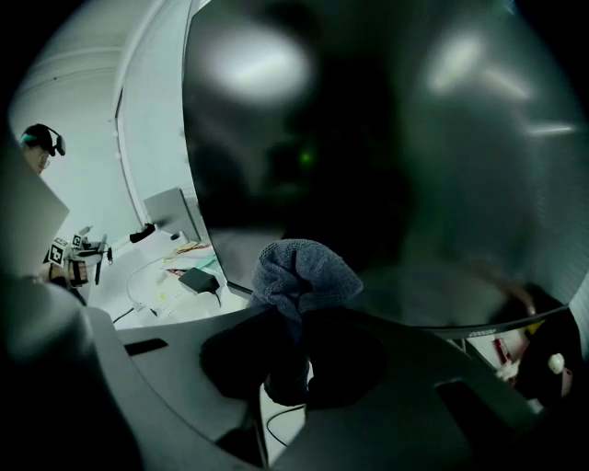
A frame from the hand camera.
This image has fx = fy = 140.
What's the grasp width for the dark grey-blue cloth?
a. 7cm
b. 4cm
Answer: a
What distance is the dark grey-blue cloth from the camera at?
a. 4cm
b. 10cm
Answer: b
